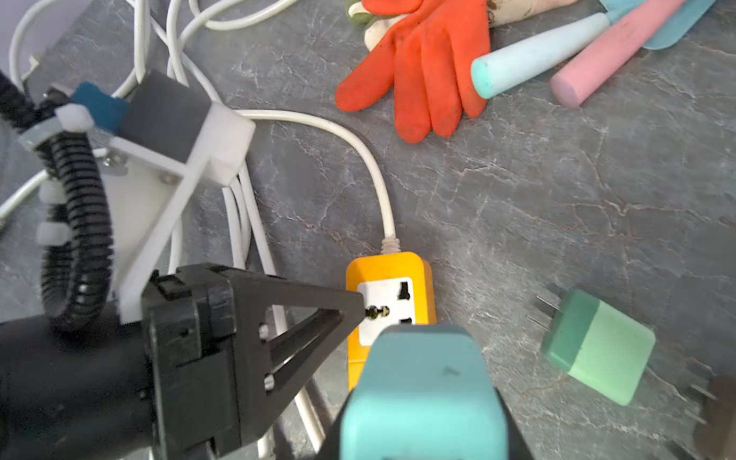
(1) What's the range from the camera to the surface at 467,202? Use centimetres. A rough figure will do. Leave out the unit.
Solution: 24
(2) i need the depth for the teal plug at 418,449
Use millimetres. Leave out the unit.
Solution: 58
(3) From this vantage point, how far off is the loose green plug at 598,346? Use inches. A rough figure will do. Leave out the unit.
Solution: 7
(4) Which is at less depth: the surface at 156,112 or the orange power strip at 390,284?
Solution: surface at 156,112
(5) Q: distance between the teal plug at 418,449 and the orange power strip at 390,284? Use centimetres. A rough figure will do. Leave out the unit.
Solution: 16
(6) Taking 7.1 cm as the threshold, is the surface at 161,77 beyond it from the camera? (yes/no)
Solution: yes
